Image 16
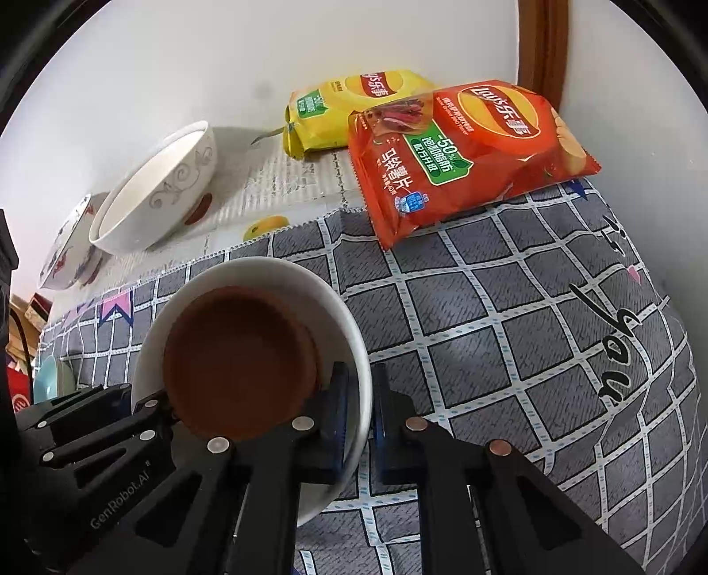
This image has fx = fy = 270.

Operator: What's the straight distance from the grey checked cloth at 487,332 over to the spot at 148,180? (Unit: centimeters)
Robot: 43.6
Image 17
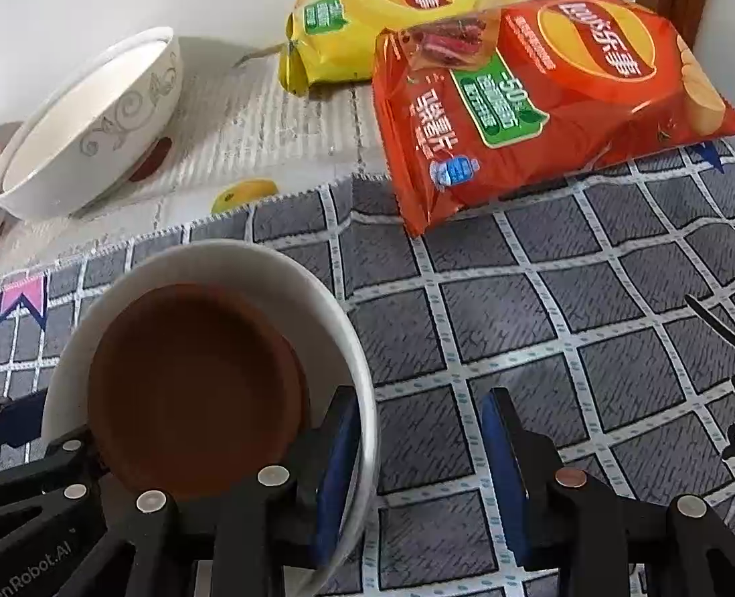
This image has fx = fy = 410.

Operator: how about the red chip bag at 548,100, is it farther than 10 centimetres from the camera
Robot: Yep
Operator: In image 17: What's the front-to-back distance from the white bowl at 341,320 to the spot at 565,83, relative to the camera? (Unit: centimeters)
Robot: 4.3
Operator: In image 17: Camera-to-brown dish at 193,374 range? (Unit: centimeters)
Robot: 12.0
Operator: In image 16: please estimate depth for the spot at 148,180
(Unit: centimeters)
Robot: 27.2
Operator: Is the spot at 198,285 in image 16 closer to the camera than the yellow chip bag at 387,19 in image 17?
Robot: Yep
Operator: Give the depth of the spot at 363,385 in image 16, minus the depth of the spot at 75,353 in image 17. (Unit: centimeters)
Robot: -3.6
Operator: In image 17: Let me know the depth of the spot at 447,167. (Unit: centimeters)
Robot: 15.4
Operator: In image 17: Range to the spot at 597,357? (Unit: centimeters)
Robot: 13.6
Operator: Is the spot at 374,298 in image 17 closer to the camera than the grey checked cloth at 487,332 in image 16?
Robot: Nope
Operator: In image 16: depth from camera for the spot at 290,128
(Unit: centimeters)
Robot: 20.9
